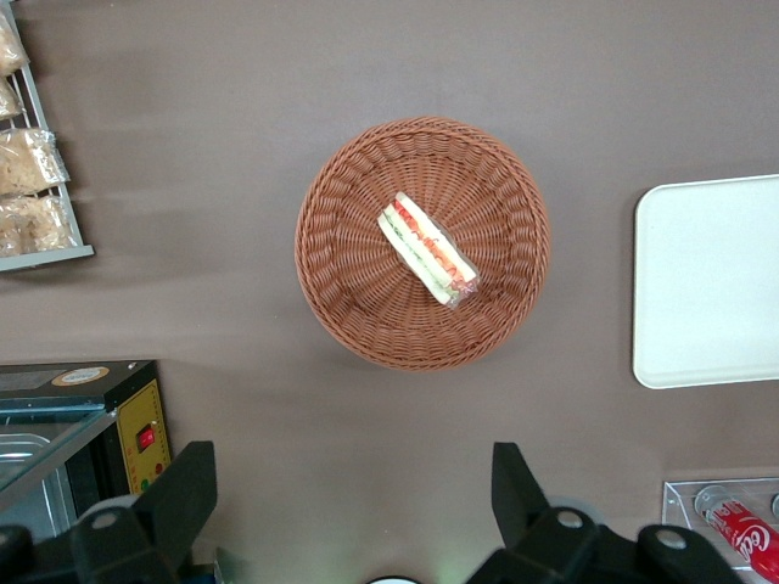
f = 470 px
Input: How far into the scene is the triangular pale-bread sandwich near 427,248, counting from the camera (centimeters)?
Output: 50.6 cm or so.
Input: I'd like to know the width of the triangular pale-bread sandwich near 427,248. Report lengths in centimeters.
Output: Close to 5.3 cm.
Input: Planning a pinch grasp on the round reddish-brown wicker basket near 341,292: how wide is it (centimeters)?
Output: Roughly 29.3 cm.
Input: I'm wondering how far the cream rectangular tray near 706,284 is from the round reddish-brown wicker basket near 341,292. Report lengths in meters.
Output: About 0.467 m apart.
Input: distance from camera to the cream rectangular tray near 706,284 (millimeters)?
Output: Roughly 601 mm.
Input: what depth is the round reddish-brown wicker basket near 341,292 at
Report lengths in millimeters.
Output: Estimated at 597 mm.
